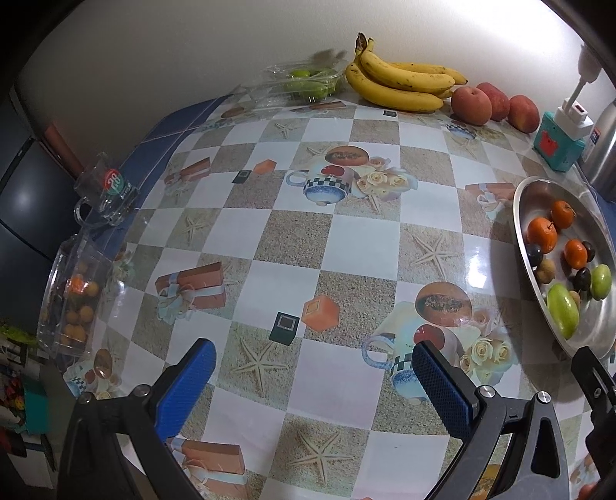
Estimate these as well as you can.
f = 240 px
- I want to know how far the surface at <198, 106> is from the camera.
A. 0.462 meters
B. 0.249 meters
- A.
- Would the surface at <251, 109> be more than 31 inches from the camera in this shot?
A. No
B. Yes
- A.
